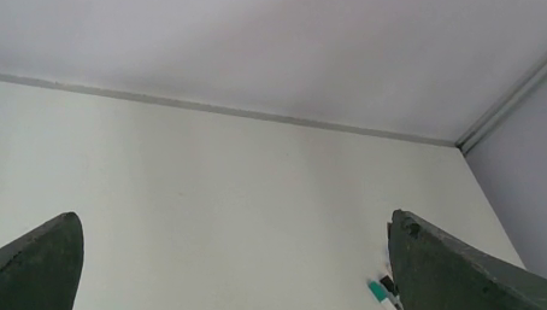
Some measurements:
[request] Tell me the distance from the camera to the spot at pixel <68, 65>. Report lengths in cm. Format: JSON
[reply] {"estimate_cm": 76.8}
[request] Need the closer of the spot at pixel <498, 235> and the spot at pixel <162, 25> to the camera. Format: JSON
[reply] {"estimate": "spot at pixel <162, 25>"}
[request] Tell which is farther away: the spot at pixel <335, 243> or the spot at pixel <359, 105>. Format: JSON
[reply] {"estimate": "spot at pixel <359, 105>"}
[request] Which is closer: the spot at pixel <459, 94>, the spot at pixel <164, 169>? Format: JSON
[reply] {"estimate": "spot at pixel <164, 169>"}
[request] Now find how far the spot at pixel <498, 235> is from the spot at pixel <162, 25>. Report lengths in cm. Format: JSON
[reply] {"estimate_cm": 72.5}
